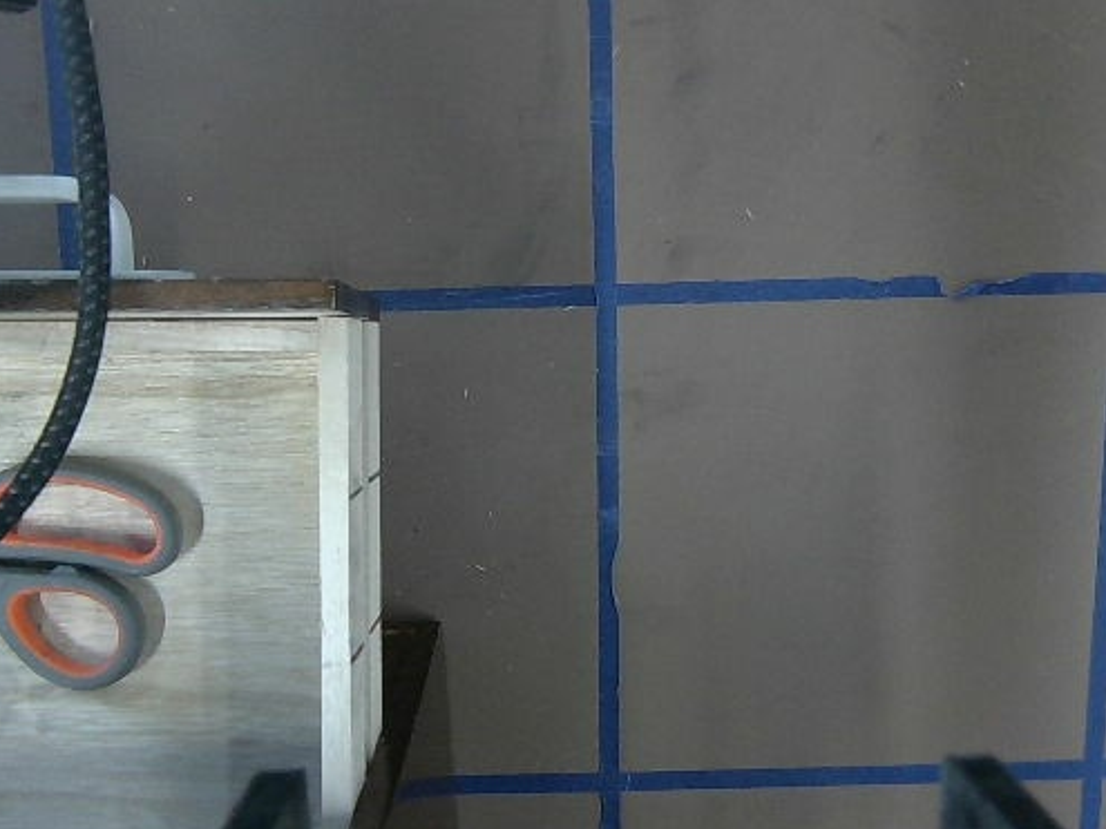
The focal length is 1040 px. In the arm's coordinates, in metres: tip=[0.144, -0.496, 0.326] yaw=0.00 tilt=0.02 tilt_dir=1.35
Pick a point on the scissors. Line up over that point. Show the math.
Scissors: at (52, 588)
Spot straight below the gripper: (569, 472)
Error right in the picture ≈ -0.183 m
Error up in the picture ≈ -0.017 m
Picture right, in the arm's axes = (cos(yaw), sin(yaw)) = (cos(0.00), sin(0.00)) = (1.000, 0.000)
Picture up, in the arm's axes = (-sin(yaw), cos(yaw)) = (0.000, 1.000)
Move = error right × picture right + error up × picture up = -0.183 × (1.000, 0.000) + (-0.017) × (0.000, 1.000) = (-0.183, -0.017) m
Goal = tip + move = (0.144, -0.496) + (-0.183, -0.017) = (-0.039, -0.513) m
Distance to move = √((-0.183)² + (-0.017)²) = 0.184 m
Lined up before moving (within 0.02 m)? 0.184 ≥ 0.02, so no
